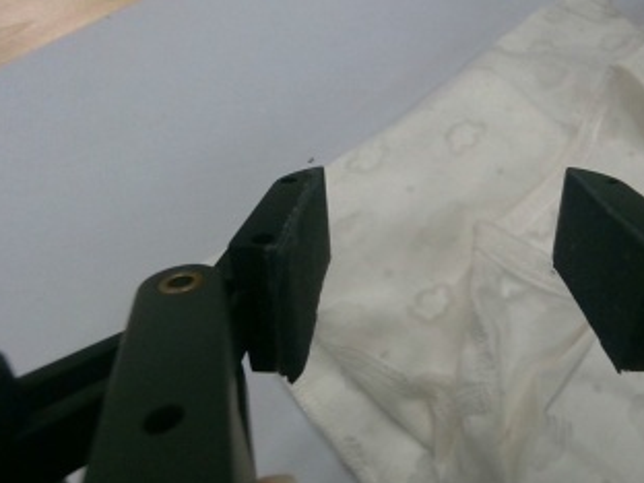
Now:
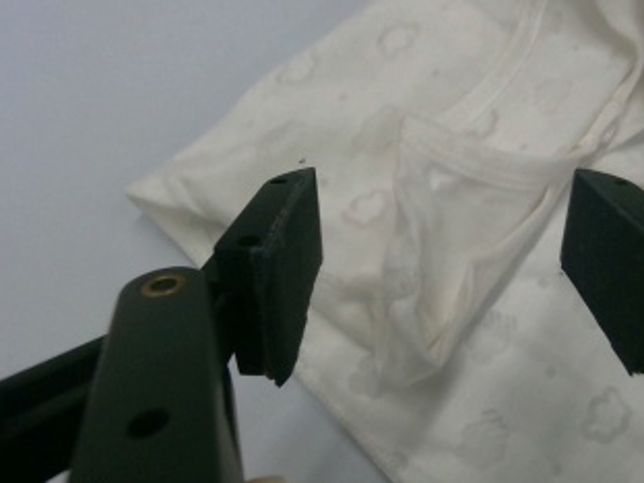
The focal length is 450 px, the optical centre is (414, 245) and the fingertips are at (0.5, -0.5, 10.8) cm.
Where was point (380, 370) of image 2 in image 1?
[443, 476]
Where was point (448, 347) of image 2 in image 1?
[510, 455]
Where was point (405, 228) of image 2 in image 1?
[482, 340]
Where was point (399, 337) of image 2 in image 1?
[472, 452]
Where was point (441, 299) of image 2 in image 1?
[507, 407]
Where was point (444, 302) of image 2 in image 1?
[509, 409]
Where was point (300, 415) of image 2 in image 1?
out of view
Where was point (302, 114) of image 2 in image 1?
[371, 203]
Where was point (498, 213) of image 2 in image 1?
[561, 321]
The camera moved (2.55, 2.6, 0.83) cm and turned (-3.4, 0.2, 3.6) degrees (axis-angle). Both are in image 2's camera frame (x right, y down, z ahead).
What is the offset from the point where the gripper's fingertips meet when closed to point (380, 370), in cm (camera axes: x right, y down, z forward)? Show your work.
Same point in image 1: (443, 476)
Lens distortion: small
Without the rotation = (443, 476) rotated by (3.4, -0.2, -3.6) degrees = (454, 441)
Shift in x = 454 − 380 = 74 px
Pixels from centre = 454 − 414 = 40 px
Depth = (focal length × move right − pixels from centre × move ahead) ÷ shift = (450 × 2.55 − 40 × 0.83) ÷ 74 = (1147.5 − 33.2) ÷ 74 = 1114.3 ÷ 74 = 15.1 cm
Right of the camera = (x − centre x) × depth ÷ focal length = (380 − 414) × 15.1 ÷ 450 = -1.1 cm
Down from the camera = (y − centre y) × depth ÷ focal length = (370 − 245) × 15.1 ÷ 450 = 4.2 cm
Offset = (right, down, depth) − fingertips = (-1.1, 4.2, 15.1) − (0.5, -0.5, 10.8) = (-1.6, 4.7, 4.3) cm
Would closing now pinch that exact spot? no
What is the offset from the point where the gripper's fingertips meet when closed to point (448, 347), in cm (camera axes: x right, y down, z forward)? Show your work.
Same point in image 1: (510, 455)
Lens distortion: small
Without the rotation = (510, 455) rotated by (3.4, -0.2, -3.6) degrees = (518, 417)
Shift in x = 518 − 448 = 70 px
Pixels from centre = 518 − 414 = 104 px
Depth = (focal length × move right − pixels from centre × move ahead) ÷ shift = (450 × 2.55 − 104 × 0.83) ÷ 70 = (1147.5 − 86.32) ÷ 70 = 1061.18 ÷ 70 = 15.2 cm
Right of the camera = (x − centre x) × depth ÷ focal length = (448 − 414) × 15.2 ÷ 450 = 1.1 cm
Down from the camera = (y − centre y) × depth ÷ focal length = (347 − 245) × 15.2 ÷ 450 = 3.4 cm
Offset = (right, down, depth) − fingertips = (1.1, 3.4, 15.2) − (0.5, -0.5, 10.8) = (0.6, 3.9, 4.4) cm
Would closing now pinch that exact spot? no
